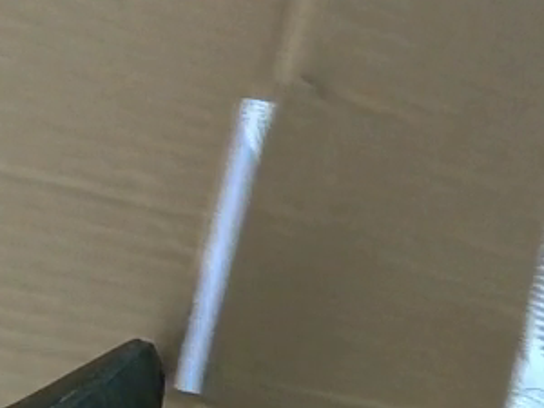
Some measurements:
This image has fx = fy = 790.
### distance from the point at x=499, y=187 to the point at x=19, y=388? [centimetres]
They're about 9.6 centimeters apart.

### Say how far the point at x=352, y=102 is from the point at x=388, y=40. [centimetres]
About 1.4 centimeters, straight-line.

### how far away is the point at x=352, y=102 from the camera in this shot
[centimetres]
That's 14.8 centimeters.

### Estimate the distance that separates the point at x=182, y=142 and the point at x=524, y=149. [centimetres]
Estimated: 6.5 centimeters.

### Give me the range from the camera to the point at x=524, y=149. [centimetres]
Depth: 14.9 centimeters.

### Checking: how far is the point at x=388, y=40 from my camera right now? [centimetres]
The camera is 14.8 centimeters from the point at x=388, y=40.

